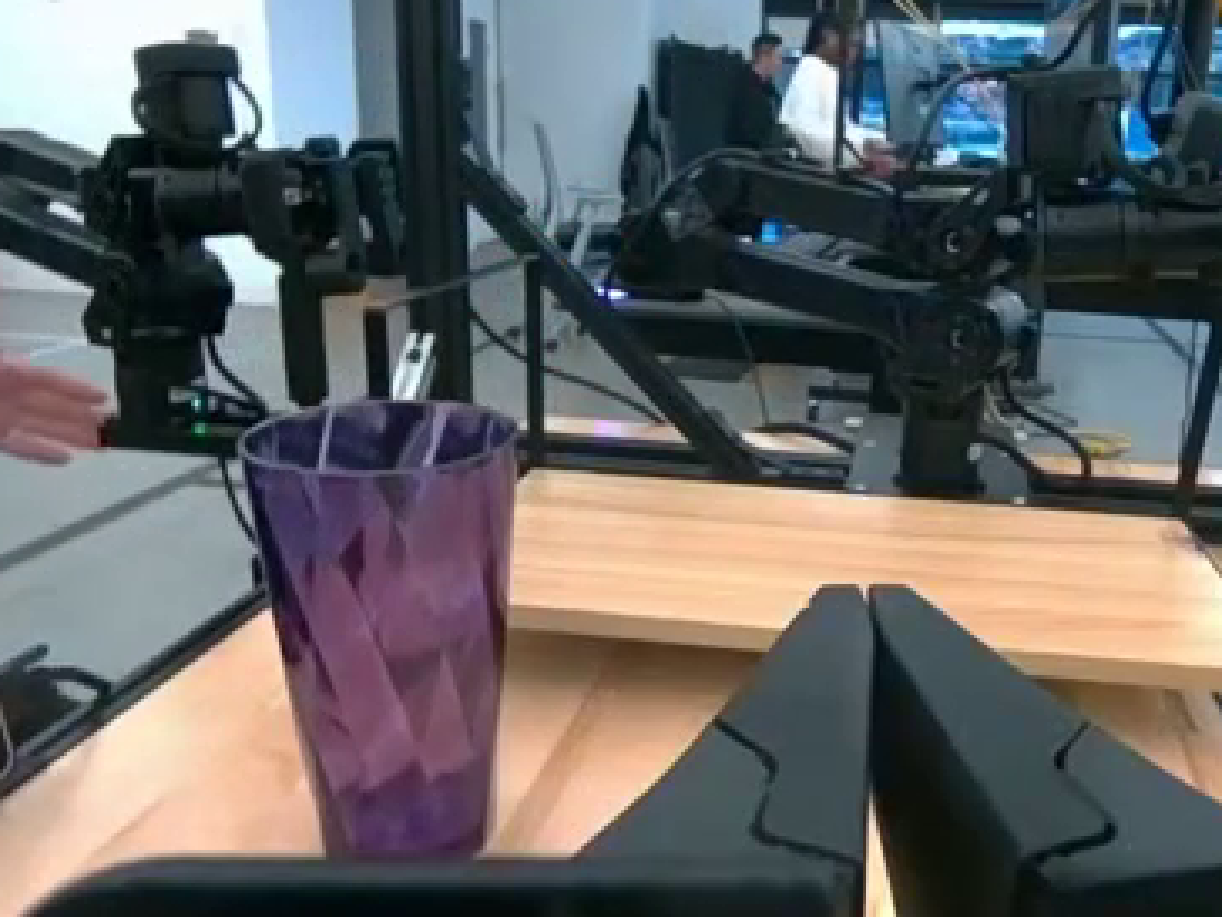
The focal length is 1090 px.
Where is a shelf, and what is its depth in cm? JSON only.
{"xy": [891, 542], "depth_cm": 60.5}
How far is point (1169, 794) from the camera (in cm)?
6.5
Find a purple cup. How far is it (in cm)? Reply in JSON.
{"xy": [381, 626], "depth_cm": 34.4}
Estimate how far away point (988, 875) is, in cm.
6.7
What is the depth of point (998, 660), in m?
0.087
